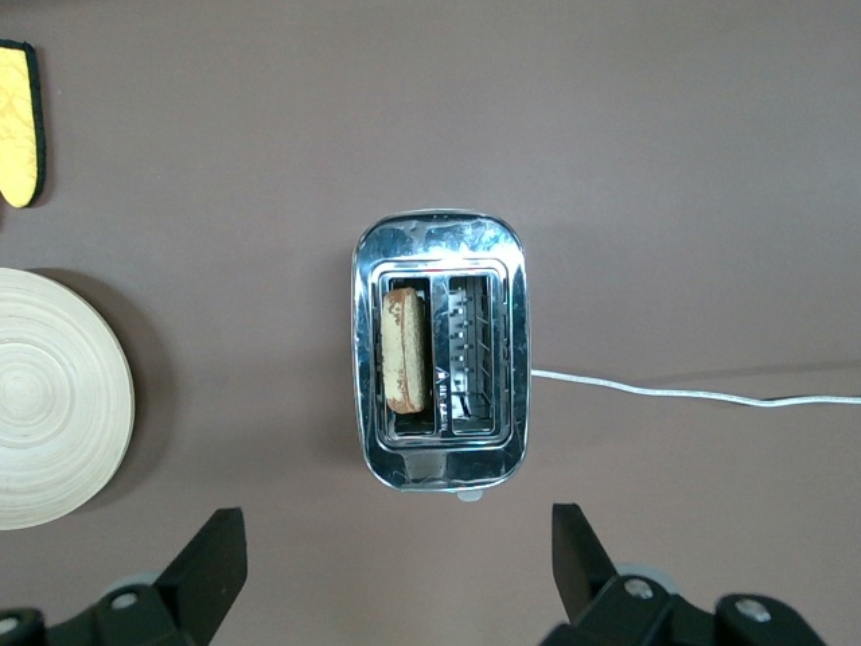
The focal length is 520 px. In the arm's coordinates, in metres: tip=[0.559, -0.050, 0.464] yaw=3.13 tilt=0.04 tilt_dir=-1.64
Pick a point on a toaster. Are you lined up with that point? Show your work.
Toaster: pixel (439, 249)
Spot straight below the gripper: (417, 368)
Error right in the picture ≈ 0.021 m
Error up in the picture ≈ 0.102 m
Picture right, in the arm's axes = (cos(yaw), sin(yaw)) = (cos(3.13), sin(3.13)) = (-1.000, 0.012)
Picture up, in the arm's axes = (-sin(yaw), cos(yaw)) = (-0.012, -1.000)
Move = error right × picture right + error up × picture up = 0.021 × (-1.000, 0.012) + 0.102 × (-0.012, -1.000) = (-0.022, -0.102) m
New position = tip + move = (0.559, -0.050) + (-0.022, -0.102) = (0.537, -0.152) m
Length of the move = √((-0.022)² + (-0.102)²) = 0.104 m
Lined up (within 0.02 m)? 0.104 ≥ 0.02, so no
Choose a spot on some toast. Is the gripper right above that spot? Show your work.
Toast: pixel (405, 354)
Spot straight below the gripper: (417, 368)
Error right in the picture ≈ -0.009 m
Error up in the picture ≈ 0.014 m
Picture right, in the arm's axes = (cos(yaw), sin(yaw)) = (cos(3.13), sin(3.13)) = (-1.000, 0.012)
Picture up, in the arm's axes = (-sin(yaw), cos(yaw)) = (-0.012, -1.000)
Move = error right × picture right + error up × picture up = -0.009 × (-1.000, 0.012) + 0.014 × (-0.012, -1.000) = (0.009, -0.014) m
New position = tip + move = (0.559, -0.050) + (0.009, -0.014) = (0.568, -0.064) m
Length of the move = √(0.009² + (-0.014)²) = 0.017 m
Lined up (within 0.02 m)? 0.017 < 0.02, so yes
